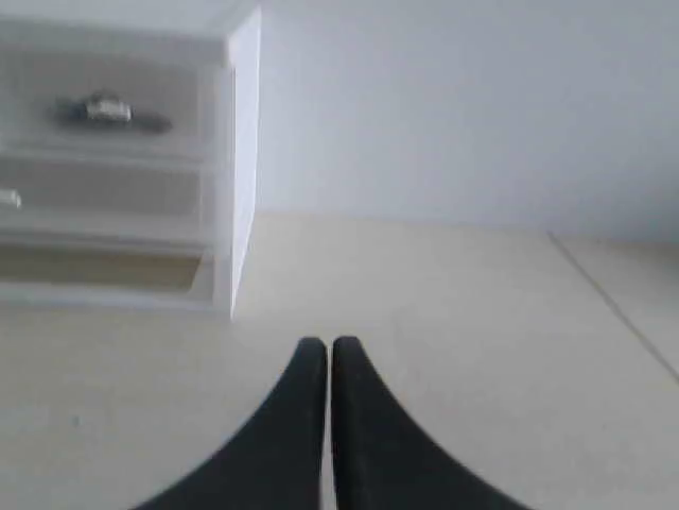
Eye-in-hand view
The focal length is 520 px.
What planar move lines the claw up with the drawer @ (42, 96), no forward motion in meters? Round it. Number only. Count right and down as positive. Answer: [-0.21, -0.03]
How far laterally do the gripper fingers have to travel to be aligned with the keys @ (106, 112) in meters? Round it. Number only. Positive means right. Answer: -0.17
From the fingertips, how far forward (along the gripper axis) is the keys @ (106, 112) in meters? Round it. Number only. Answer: 0.30
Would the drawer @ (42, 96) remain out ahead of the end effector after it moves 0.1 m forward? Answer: Yes
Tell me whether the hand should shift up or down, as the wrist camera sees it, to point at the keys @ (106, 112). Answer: up
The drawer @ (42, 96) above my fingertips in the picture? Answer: Yes
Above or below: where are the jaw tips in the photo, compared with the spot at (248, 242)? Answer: Below
